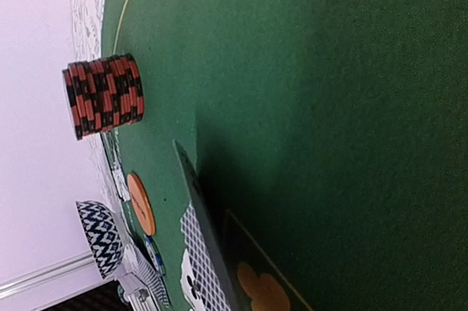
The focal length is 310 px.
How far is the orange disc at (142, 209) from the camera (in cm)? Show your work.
Physical size ≈ 4.7 cm
Opposite edges: (131, 173), (151, 235)
Size in the image = √((151 − 131)² + (235 − 173)²) = 65 px
Depth = focal length × physical size / size in the image = 310 × 4.7 / 65 = 22.4 cm
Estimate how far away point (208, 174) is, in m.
0.107
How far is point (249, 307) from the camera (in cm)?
11.6
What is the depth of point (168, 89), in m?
0.115
